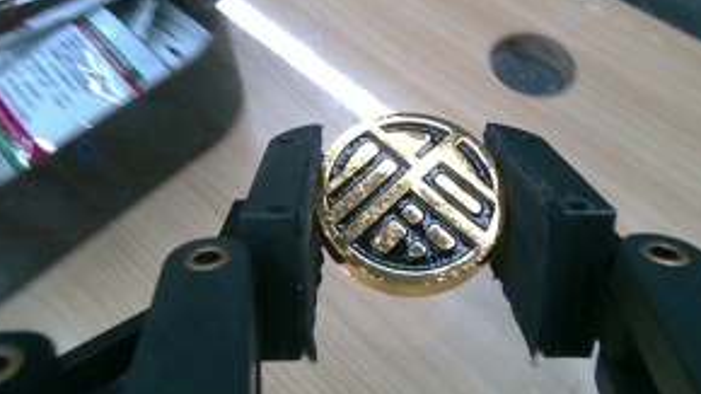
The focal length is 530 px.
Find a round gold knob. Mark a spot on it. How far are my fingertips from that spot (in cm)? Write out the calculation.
Where the fingertips would meet: pixel (398, 158), depth: about 11.2 cm
Round gold knob: pixel (409, 209), depth: about 8.8 cm
Forward = object depth - fingertip depth = 8.8 - 11.2 = -2.4 cm
Right of the fingertips: about 0.0 cm
Down from the fingertips: about 0.7 cm
Straight-line distance = sqrt(forward^2 + right^2 + down^2) = sqrt((-2.4)^2 + 0.0^2 + 0.7^2) = 2.5 cm
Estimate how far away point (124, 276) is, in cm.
23.3
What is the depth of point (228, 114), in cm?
26.8
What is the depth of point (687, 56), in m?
0.312
